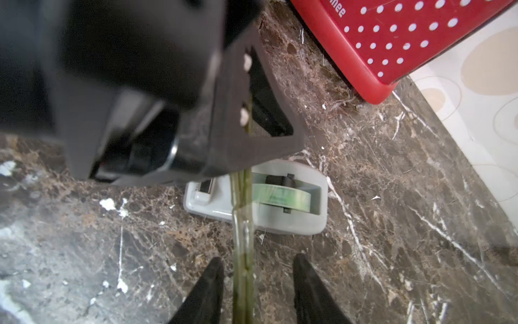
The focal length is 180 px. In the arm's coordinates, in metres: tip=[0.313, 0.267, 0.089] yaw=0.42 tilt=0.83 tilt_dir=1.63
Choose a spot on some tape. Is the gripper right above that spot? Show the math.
Tape: pixel (274, 195)
Spot straight below the gripper: (228, 246)
Offset right in the picture ~ 0.019 m
Offset up in the picture ~ 0.038 m
Picture right, in the arm's axes = (cos(yaw), sin(yaw)) = (cos(0.42), sin(0.42)) = (0.913, 0.408)
Picture up, in the arm's axes = (-sin(yaw), cos(yaw)) = (-0.408, 0.913)
Move = offset right * picture right + offset up * picture up = 0.019 * (0.913, 0.408) + 0.038 * (-0.408, 0.913) = (0.002, 0.042) m
Target = tip + move = (0.313, 0.267) + (0.002, 0.042) = (0.315, 0.309) m
Distance to move = sqrt(0.002**2 + 0.042**2) = 0.042 m
Lined up (within 0.02 m)? 0.042 >= 0.02, so no
